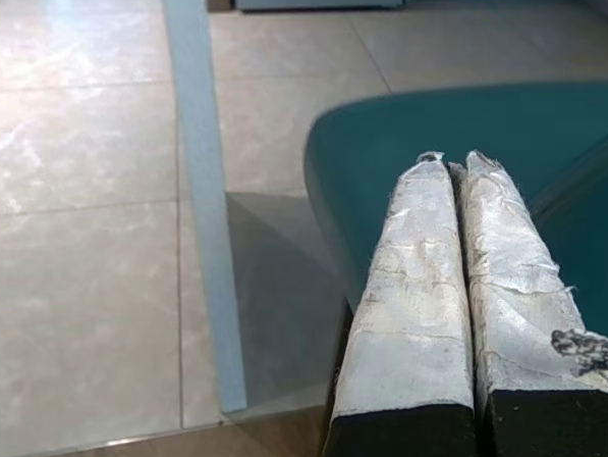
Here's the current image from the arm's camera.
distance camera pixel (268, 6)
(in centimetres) 231.9
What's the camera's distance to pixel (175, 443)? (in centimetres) 98.8
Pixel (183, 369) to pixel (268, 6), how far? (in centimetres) 157.8
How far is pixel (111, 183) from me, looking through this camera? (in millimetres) 1499
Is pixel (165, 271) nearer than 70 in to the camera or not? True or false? true
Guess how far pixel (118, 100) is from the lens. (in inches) 70.7
